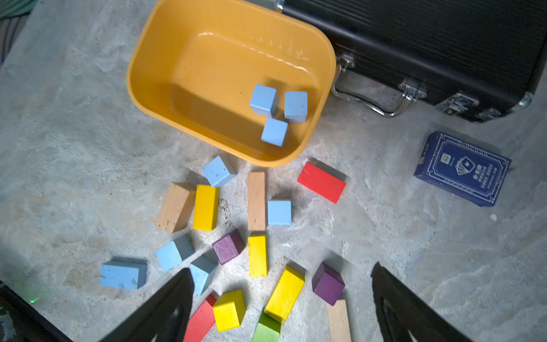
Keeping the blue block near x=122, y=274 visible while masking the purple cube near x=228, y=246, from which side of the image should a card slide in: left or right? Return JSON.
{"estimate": "right"}

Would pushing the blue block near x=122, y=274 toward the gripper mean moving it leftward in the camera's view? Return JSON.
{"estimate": "no"}

